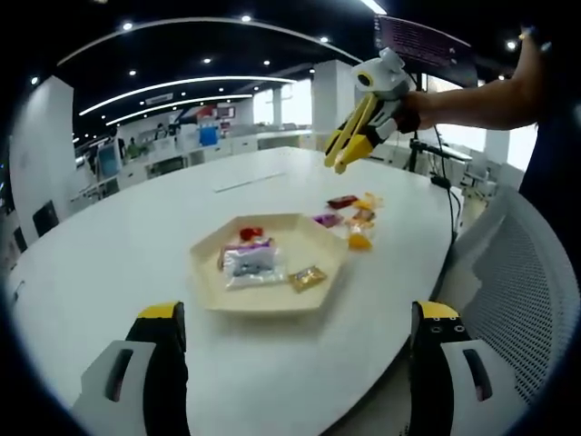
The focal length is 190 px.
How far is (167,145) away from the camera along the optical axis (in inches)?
71.49

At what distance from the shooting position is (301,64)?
3.871 meters

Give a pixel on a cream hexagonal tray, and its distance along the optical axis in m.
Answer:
[211,292], 0.202 m

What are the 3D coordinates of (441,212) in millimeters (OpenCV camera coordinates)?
(381, -24, 399)

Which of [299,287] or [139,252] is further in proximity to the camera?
[139,252]

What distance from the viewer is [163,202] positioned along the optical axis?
0.506m

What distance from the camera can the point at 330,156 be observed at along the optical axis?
281mm

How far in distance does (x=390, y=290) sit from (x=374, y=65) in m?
0.307

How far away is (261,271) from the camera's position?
23.4 cm

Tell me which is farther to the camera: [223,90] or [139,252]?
[223,90]

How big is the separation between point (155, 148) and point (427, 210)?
253.9 cm

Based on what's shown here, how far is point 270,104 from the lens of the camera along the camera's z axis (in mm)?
5315

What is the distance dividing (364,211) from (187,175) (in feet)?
2.620

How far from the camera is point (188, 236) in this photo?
333 mm

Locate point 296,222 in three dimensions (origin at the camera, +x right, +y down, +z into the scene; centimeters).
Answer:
(0.0, 0.1, 33.2)

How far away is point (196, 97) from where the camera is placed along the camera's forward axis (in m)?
4.668

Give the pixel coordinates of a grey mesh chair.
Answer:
[517, 273]

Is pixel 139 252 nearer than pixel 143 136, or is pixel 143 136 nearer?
pixel 139 252

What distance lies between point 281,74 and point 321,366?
6252mm
